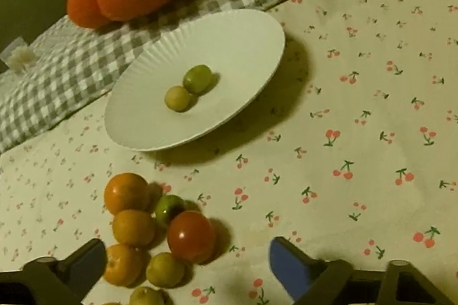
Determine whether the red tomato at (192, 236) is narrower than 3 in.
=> yes
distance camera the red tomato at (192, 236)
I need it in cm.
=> Close to 20.9 cm.
